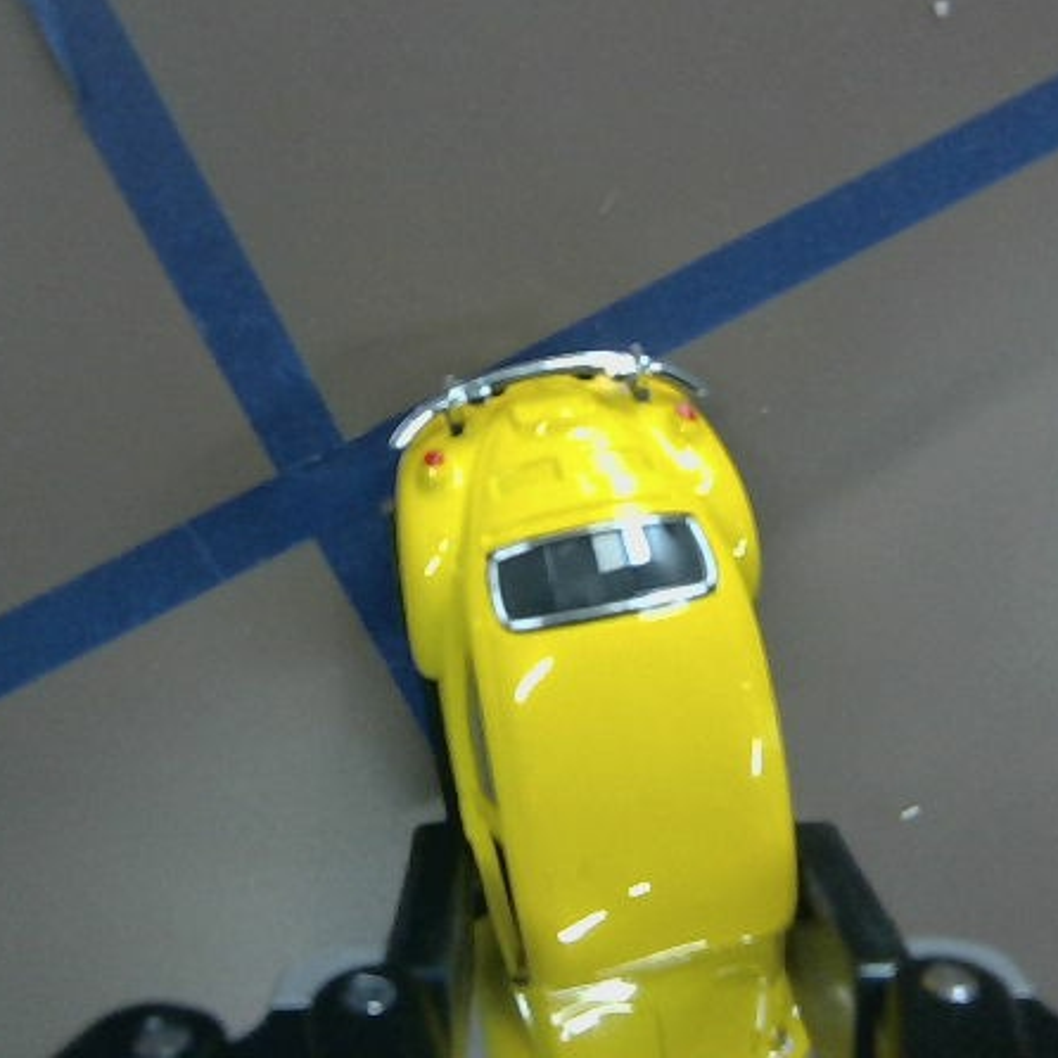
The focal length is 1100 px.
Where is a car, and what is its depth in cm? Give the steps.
Location: (577, 546)
Edges: (444, 735), (773, 692)
Span in the image = sqrt((773 - 444)^2 + (735 - 692)^2) = 332 px
Actual span: about 3.8 cm
Distance from the camera = focal length * actual span / span in the image = 1100 * 3.8 / 332 = 12.6 cm
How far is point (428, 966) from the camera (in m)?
0.111
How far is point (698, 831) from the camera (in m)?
0.123
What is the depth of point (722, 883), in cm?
12.3
